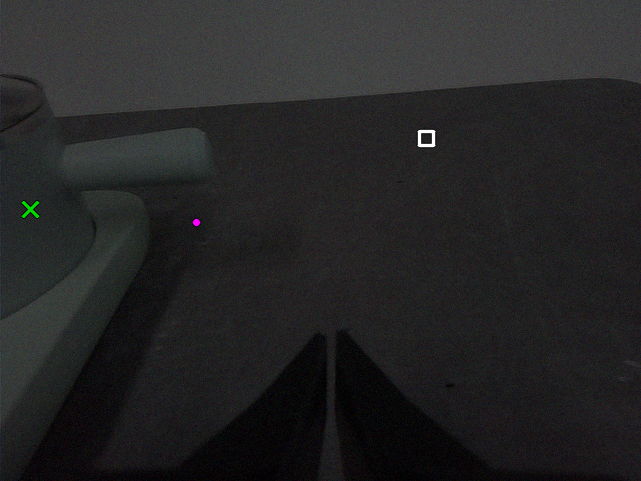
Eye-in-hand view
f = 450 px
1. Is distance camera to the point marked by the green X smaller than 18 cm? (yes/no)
no
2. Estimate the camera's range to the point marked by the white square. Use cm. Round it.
55
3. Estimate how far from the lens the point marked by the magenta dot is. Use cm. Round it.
41
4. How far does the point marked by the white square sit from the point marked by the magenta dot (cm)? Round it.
29
